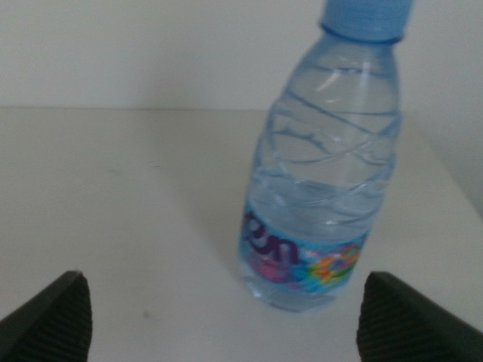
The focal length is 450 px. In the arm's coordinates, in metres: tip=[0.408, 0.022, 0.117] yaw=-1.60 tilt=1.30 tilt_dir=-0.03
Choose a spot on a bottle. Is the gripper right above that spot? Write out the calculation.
Bottle: at (325, 152)
Going straight down, the gripper lands: below the picture
Offset right in the picture ≈ 0.044 m
Offset up in the picture ≈ 0.081 m
Picture right, in the arm's axes = (cos(yaw), sin(yaw)) = (cos(-1.60), sin(-1.60)) = (-0.029, -1.000)
Picture up, in the arm's axes = (-sin(yaw), cos(yaw)) = (1.000, -0.029)
Move = offset right × picture right + offset up × picture up = 0.044 × (-0.029, -1.000) + 0.081 × (1.000, -0.029) = (0.080, -0.046) m
Goal = tip + move = (0.408, 0.022) + (0.080, -0.046) = (0.488, -0.024) m
Distance to move = √(0.080² + (-0.046)²) = 0.092 m
Lined up (within 0.02 m)? 0.092 ≥ 0.02, so no
